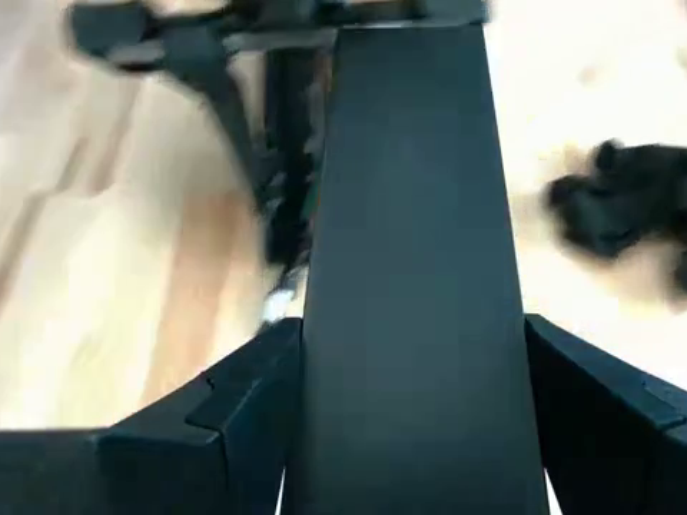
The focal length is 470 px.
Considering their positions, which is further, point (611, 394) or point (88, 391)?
point (88, 391)

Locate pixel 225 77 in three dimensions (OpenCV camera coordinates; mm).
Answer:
(-48, -74, 193)

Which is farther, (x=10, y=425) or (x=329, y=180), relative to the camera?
(x=10, y=425)

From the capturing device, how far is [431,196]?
10.6 centimetres

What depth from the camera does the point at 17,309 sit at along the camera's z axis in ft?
0.773

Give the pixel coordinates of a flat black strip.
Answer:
(401,200)

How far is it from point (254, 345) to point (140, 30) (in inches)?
6.42

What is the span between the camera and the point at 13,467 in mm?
34

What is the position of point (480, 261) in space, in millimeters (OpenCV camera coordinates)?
(29, 1, 97)

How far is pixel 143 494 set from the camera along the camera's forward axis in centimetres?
4.1

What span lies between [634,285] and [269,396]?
0.251 metres

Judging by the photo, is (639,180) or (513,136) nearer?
(639,180)

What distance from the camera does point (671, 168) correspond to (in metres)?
0.256

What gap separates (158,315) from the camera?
23.6 cm

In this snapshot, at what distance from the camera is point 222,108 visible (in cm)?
19.6

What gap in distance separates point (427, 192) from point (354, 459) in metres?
0.060

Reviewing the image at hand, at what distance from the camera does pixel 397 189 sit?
0.108 meters

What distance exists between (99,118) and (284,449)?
0.287 m
